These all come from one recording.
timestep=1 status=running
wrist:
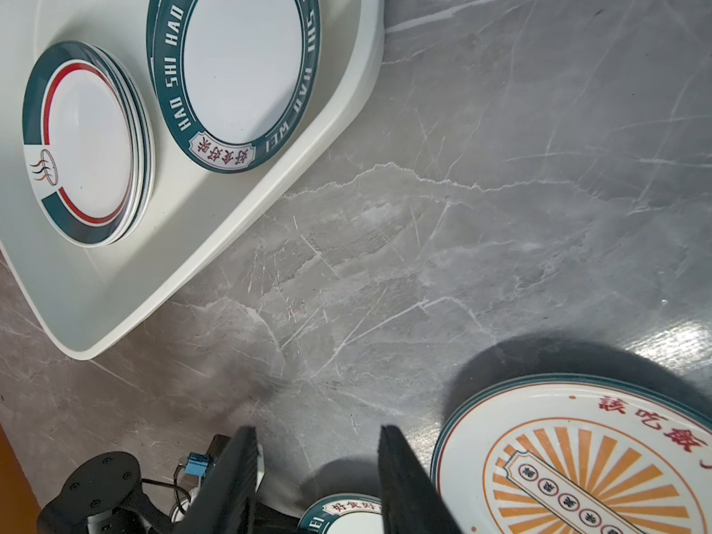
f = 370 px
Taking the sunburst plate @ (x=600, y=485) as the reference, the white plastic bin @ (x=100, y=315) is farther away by 12.3 cm.
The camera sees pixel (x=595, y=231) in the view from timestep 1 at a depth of 24.5 cm.
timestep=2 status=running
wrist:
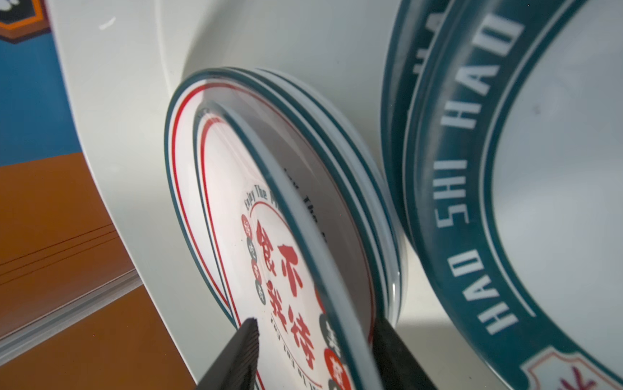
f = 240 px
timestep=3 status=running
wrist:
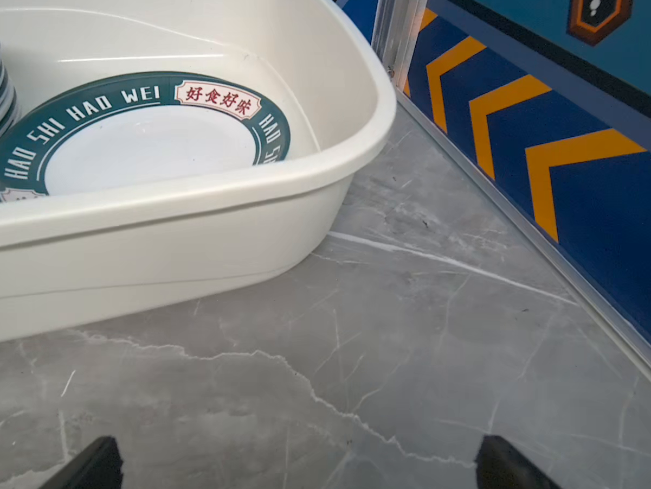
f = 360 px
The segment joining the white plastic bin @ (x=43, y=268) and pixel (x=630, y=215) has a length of 34.8 cm.
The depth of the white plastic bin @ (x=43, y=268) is 12.2 cm.
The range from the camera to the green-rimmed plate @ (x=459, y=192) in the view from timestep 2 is 8.9 cm.
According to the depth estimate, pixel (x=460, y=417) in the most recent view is 17.6 cm from the camera.
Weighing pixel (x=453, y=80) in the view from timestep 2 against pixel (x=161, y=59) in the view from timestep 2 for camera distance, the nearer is pixel (x=453, y=80) in the view from timestep 2.
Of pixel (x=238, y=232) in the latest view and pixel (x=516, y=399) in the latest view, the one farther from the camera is pixel (x=516, y=399) in the latest view.
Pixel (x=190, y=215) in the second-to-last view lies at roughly 18.6 cm from the camera.
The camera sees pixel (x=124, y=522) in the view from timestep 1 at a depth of 28.3 cm.
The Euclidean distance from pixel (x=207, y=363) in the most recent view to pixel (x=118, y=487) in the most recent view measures 8.4 cm.
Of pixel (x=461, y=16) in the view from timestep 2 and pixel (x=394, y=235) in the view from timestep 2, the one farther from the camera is pixel (x=394, y=235) in the view from timestep 2.
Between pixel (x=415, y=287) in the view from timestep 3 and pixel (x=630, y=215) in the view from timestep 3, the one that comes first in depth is pixel (x=415, y=287) in the view from timestep 3.
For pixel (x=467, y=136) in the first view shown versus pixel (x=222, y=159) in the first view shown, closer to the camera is pixel (x=467, y=136) in the first view shown.
